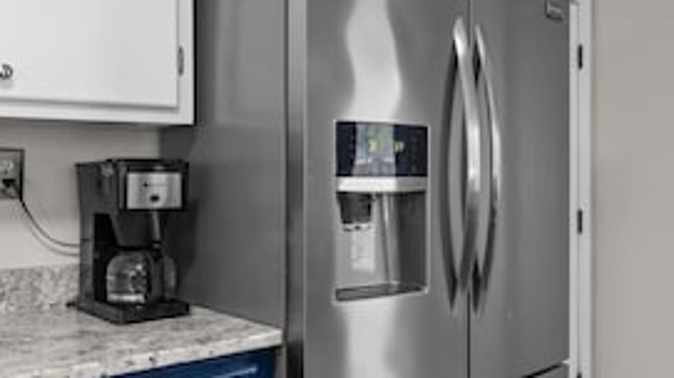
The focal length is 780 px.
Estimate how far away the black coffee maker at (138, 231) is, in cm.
190.0
